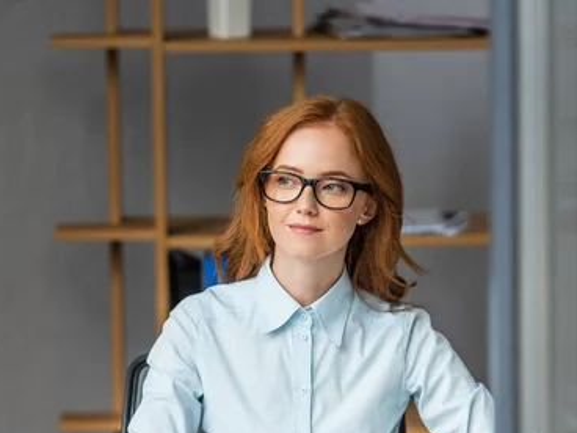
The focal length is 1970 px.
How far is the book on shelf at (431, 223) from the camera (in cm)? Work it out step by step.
Edges: (402, 221), (468, 223)
True size ≈ 17.9 cm
Size in pixels = √((468 - 402)² + (223 - 221)²) = 66 px
Distance from the camera = focal length · true size / size in pixels = 1970 · 17.9 / 66 = 534.3 cm
